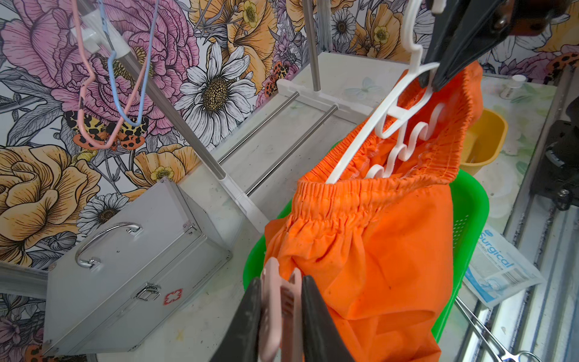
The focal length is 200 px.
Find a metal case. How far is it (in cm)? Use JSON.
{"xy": [113, 294], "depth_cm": 30.9}
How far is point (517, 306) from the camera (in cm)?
30.8
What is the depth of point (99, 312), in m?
0.307
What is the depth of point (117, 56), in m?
0.293
